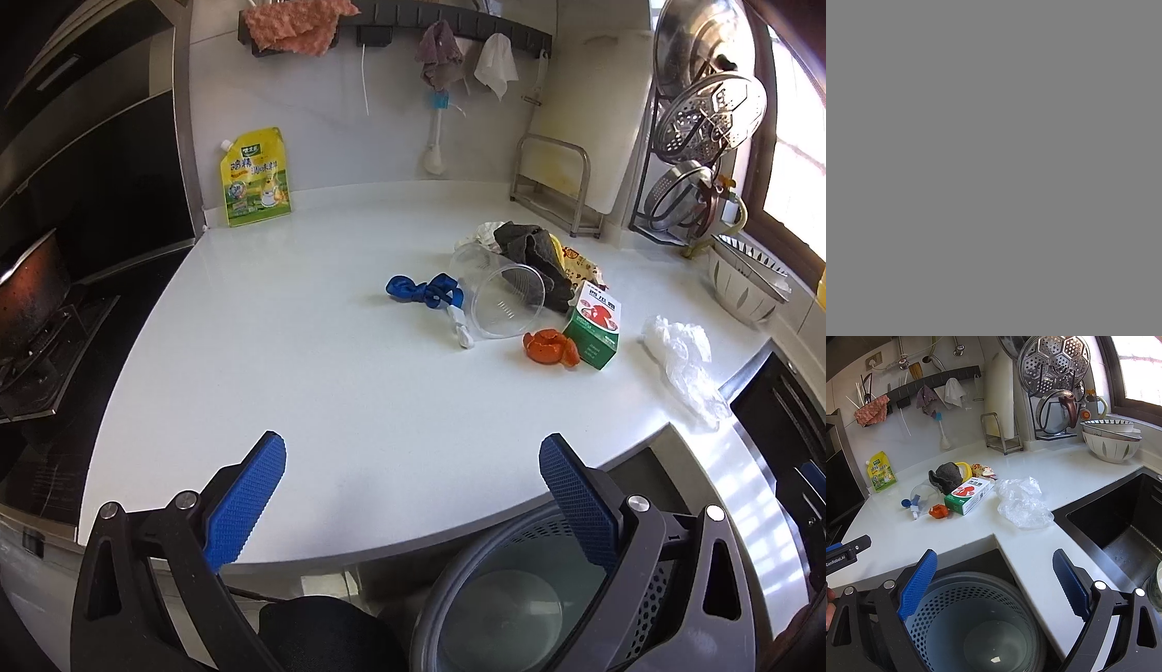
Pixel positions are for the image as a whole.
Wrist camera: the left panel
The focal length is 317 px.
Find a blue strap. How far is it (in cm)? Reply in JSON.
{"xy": [421, 291], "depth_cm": 30.5}
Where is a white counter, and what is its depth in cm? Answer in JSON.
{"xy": [310, 362], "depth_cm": 24.5}
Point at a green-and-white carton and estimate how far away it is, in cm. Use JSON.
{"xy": [592, 329], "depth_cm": 24.5}
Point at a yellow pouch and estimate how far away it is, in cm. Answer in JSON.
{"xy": [256, 179], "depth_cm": 47.2}
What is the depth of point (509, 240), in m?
0.309
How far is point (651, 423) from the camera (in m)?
0.204
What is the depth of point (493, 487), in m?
0.172
